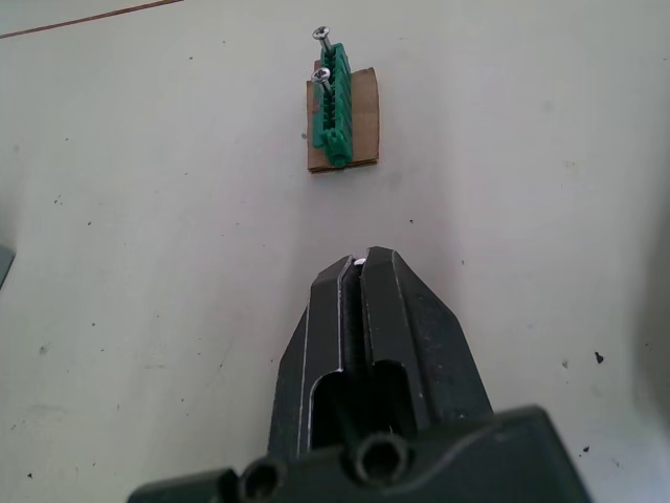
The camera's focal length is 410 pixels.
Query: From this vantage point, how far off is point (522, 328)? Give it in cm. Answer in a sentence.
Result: I'd estimate 9.8 centimeters.
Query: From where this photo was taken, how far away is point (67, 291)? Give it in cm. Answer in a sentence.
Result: I'd say 14.8 centimeters.
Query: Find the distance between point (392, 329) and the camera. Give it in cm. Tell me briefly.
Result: Close to 6.6 centimeters.
